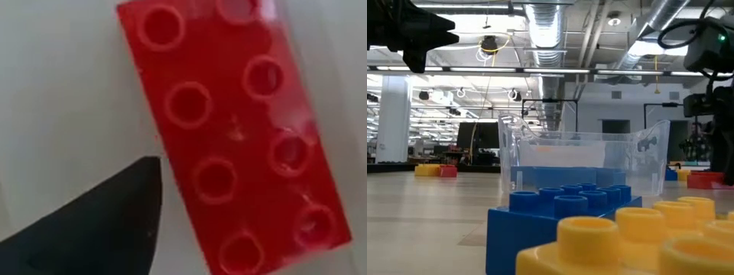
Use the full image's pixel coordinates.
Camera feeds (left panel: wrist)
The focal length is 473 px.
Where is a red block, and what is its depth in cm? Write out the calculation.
Location: (235, 125)
Endpoints: (165, 148), (308, 101)
Apparent size = √((308 − 165)² + (148 − 101)²) = 151 px
True size ≈ 2.8 cm
Depth = focal length × true size ÷ apparent size = 473 × 2.8 ÷ 151 = 8.8 cm
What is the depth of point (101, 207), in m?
0.076
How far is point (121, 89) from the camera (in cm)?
11.5
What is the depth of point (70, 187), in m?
0.114
